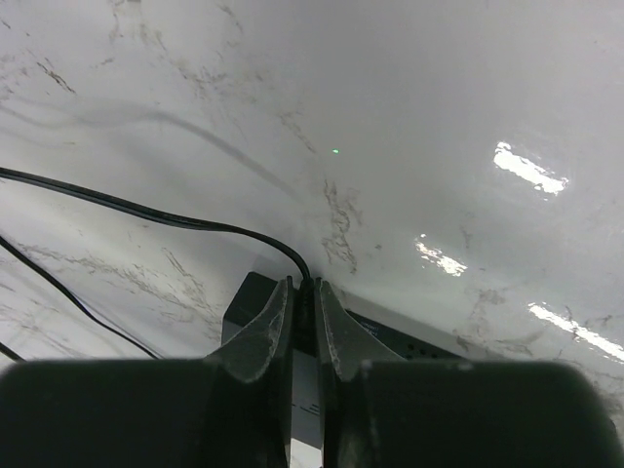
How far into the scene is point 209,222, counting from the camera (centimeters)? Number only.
14.9
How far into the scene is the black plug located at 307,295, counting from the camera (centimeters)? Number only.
14.5
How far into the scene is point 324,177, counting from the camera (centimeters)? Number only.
11.7
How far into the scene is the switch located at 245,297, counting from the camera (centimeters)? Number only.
15.2
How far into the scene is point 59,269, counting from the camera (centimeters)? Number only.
22.2
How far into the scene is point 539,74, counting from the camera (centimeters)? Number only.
8.1
